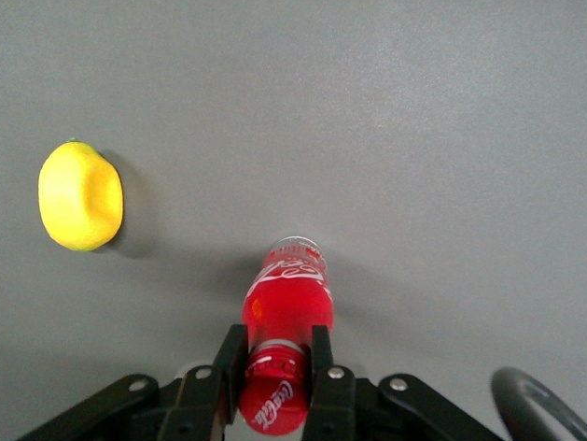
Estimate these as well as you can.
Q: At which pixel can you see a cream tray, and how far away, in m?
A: I don't see a cream tray.
Q: Find out if the fruit is farther than 0.5 m from the camera
A: no
